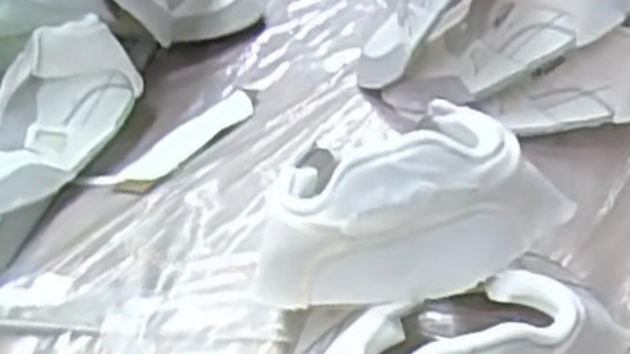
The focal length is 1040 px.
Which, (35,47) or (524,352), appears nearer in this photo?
(524,352)

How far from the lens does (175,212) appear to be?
30.63 inches

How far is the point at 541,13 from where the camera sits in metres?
0.76

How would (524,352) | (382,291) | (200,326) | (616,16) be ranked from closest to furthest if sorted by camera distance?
(524,352) < (382,291) < (200,326) < (616,16)

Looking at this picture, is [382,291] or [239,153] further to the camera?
[239,153]

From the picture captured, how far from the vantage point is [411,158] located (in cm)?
54.6

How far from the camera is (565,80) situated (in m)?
0.78

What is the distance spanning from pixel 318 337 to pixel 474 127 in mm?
163

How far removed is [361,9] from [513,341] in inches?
22.38

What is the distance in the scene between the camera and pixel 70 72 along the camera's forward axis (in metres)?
0.84

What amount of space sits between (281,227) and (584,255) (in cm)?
21.8

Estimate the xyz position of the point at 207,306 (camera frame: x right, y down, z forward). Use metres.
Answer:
(-0.071, 0.087, 0.696)

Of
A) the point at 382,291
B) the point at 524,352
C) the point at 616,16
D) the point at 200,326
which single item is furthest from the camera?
the point at 616,16

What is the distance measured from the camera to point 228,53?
962mm

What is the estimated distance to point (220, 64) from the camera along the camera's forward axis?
0.95 m

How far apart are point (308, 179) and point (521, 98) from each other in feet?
0.87

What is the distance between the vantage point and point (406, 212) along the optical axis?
54.8 cm

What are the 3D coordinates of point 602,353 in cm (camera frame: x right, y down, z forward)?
(15.8, 9.7, 55.8)

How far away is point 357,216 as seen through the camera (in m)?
0.55

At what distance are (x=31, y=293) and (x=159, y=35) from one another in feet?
0.97

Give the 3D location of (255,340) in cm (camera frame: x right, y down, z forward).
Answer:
(-3.8, 10.4, 66.3)

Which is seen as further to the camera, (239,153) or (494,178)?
(239,153)

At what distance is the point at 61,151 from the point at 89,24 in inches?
4.26
